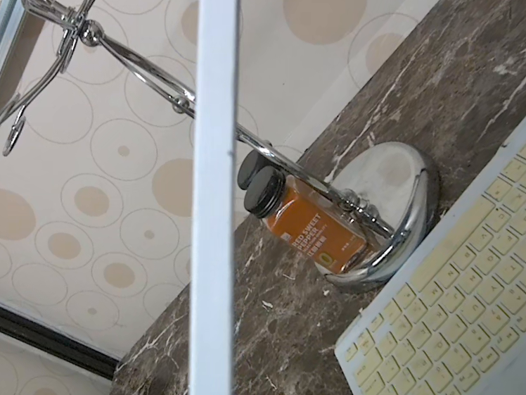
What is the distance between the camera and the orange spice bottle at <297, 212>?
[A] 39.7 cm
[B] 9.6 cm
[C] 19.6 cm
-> [A] 39.7 cm
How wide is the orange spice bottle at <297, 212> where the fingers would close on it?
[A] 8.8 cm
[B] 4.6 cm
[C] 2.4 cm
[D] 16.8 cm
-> [B] 4.6 cm
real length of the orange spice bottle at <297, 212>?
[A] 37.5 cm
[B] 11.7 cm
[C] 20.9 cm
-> [B] 11.7 cm
